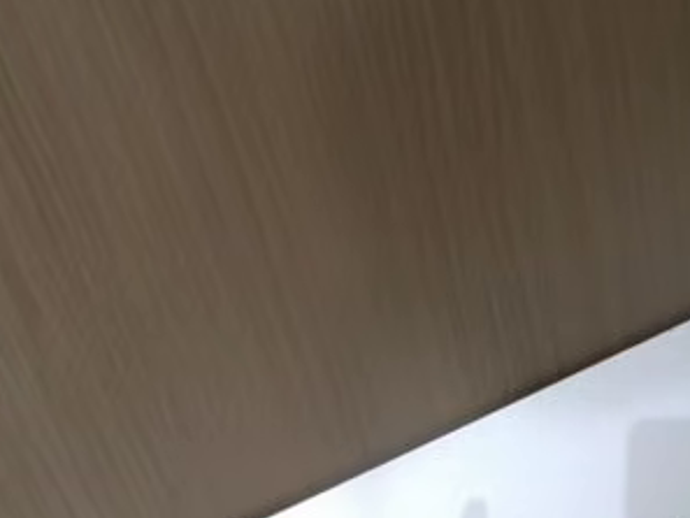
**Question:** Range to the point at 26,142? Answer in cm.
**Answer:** Approximately 32.7 centimeters

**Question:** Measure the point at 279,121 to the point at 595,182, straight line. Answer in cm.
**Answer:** Approximately 15.0 centimeters

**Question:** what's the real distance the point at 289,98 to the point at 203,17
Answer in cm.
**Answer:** Approximately 4.1 centimeters

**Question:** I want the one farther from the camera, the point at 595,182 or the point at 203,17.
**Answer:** The point at 595,182

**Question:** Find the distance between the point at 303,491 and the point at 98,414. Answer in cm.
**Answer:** Approximately 9.7 centimeters

